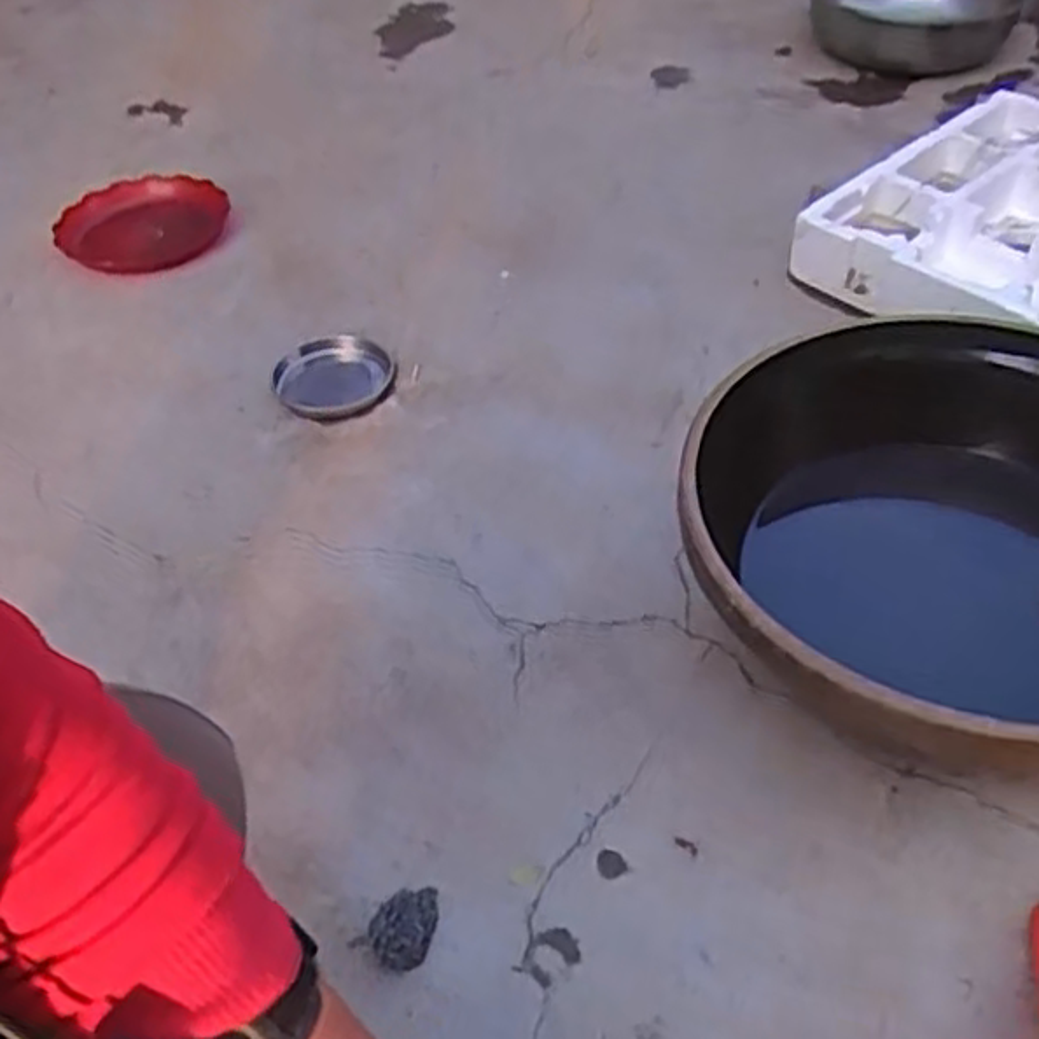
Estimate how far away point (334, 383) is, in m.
1.212
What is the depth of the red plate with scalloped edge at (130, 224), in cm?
148.9
